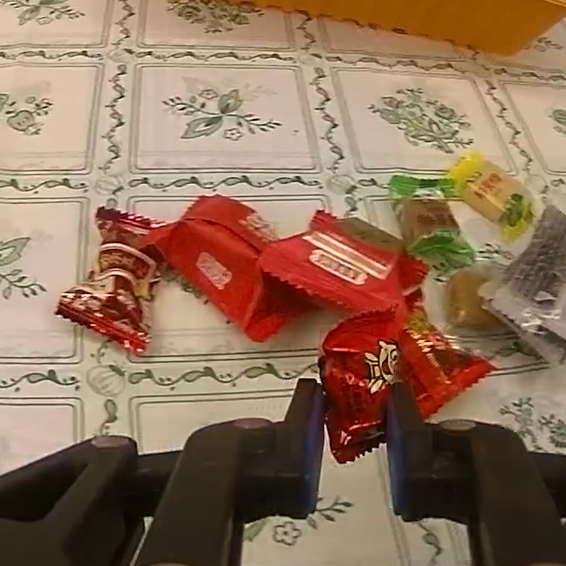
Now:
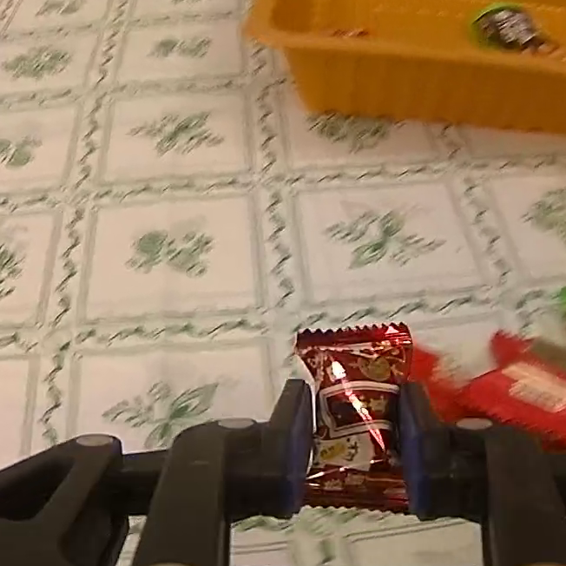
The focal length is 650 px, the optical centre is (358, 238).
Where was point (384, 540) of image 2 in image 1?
[167, 405]
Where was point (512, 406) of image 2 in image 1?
[311, 274]
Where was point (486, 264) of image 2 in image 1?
[321, 148]
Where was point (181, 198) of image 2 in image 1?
[32, 64]
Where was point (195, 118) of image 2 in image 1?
out of view
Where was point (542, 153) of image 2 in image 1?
[403, 53]
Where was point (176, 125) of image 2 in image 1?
out of view
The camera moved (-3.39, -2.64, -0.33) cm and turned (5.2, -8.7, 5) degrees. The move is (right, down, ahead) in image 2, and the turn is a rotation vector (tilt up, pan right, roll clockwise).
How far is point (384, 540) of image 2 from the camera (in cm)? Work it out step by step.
Match in image 1: (167, 405)
Lens distortion: too large to triangulate
Depth ≈ 20.7 cm
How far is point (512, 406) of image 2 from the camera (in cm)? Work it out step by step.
Match in image 1: (311, 274)
Lens distortion: too large to triangulate
Depth ≈ 20.8 cm
